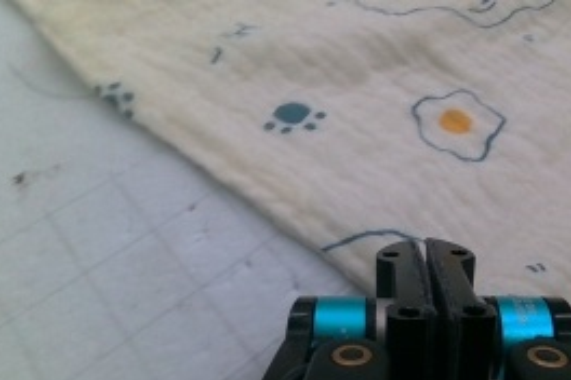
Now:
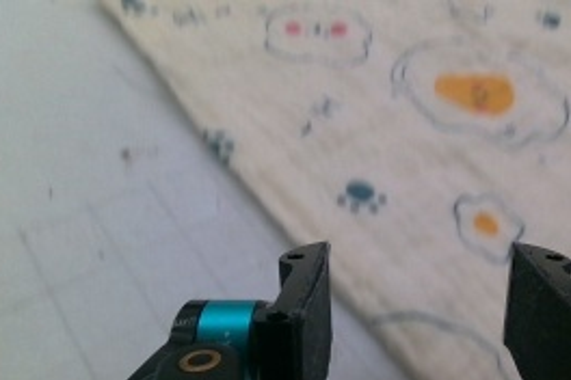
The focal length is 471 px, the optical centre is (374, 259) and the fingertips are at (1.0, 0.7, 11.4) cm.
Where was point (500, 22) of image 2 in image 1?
out of view
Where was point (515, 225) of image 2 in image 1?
[493, 119]
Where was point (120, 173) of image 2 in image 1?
[13, 204]
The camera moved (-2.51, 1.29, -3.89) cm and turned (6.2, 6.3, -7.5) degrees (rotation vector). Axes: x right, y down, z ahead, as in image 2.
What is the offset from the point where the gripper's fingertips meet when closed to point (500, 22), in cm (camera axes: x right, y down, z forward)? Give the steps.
Same point in image 1: out of view, so can't triangulate
Estimated depth ~ 27.3 cm
Right of the camera ~ 7.4 cm
Down from the camera ~ -13.9 cm
From the fingertips = (right, down, depth) - fingertips = (7.4, -13.9, 27.3) - (1.0, 0.7, 11.4) = (6.4, -14.6, 15.9) cm
Would closing now pinch that exact spot? no
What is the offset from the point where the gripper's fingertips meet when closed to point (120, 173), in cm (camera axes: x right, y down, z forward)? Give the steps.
Same point in image 1: (13, 204)
Lens distortion: small
With the camera's turn undone = (13, 204) rotated by (-6.2, -6.3, 7.5) degrees = (-63, 198)
Shift in x = -63 - 120 = -183 px
Pixels from centre = -63 - 374 = -437 px
Depth = (focal length * move right - pixels from centre * move ahead) / shift = (471 * (-2.51) - (-437) * (-3.89)) / (-183) = (-1182.21 - 1699.93) / (-183) = -2882.14 / (-183) = 15.7 cm
Right of the camera = (x - centre x) * depth / focal length = (120 - 374) * 15.7 / 471 = -8.5 cm
Down from the camera = (y - centre y) * depth / focal length = (173 - 259) * 15.7 / 471 = -2.9 cm
From the fingertips = (right, down, depth) - fingertips = (-8.5, -2.9, 15.7) - (1.0, 0.7, 11.4) = (-9.5, -3.6, 4.3) cm
Would closing now pinch that exact spot? no
